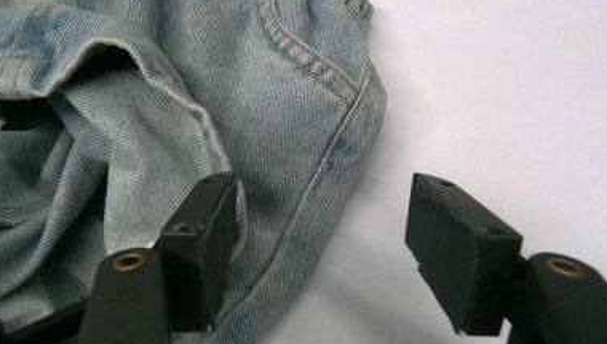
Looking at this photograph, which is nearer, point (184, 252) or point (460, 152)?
point (184, 252)

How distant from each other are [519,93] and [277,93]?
0.127 meters

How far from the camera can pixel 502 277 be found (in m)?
0.072

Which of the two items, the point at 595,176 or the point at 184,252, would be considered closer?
the point at 184,252

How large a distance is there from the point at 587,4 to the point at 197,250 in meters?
0.267

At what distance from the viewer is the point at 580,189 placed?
15.1 centimetres

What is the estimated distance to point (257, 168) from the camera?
14.4cm

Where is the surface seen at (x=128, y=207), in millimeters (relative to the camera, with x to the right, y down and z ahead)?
(-54, 11, 105)

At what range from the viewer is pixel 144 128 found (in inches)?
4.50

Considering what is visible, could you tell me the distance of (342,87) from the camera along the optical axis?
0.145m

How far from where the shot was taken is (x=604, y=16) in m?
0.207

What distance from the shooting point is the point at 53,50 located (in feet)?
0.377

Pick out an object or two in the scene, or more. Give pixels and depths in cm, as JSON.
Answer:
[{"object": "denim hem", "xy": [112, 84], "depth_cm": 11.9}]

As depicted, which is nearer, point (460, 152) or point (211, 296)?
point (211, 296)

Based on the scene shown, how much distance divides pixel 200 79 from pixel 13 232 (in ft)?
0.293

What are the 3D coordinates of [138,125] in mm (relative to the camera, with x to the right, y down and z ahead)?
(-55, -15, 112)

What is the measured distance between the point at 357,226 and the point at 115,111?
0.102 m

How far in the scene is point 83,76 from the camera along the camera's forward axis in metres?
0.119
